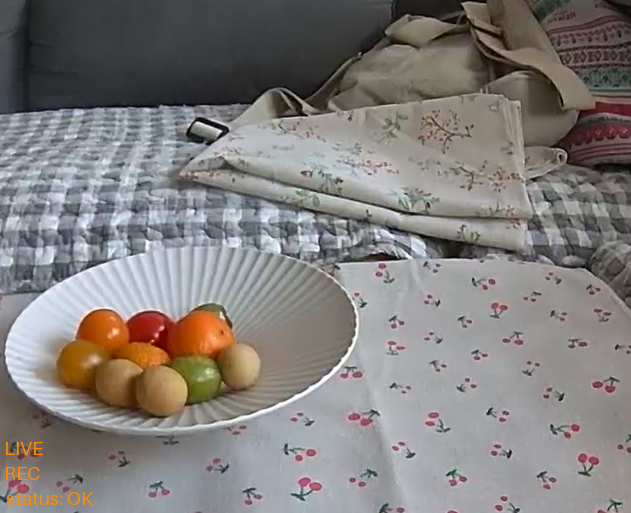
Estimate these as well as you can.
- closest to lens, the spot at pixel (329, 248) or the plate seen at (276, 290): The plate seen at (276, 290)
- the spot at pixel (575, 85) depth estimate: 0.65 m
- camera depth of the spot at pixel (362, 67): 0.88 m
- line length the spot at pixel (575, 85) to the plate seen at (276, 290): 0.41 m
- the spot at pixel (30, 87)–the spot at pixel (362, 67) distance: 0.53 m
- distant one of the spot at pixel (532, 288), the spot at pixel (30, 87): The spot at pixel (30, 87)
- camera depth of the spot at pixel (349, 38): 0.97 m
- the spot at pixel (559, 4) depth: 0.73 m
